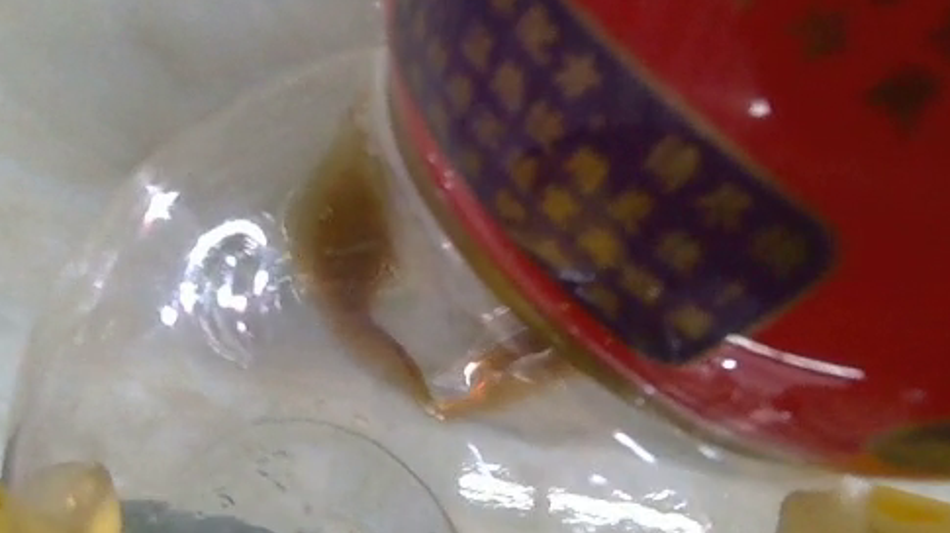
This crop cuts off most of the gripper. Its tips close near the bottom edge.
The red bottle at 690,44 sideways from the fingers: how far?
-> right: 1.9 centimetres
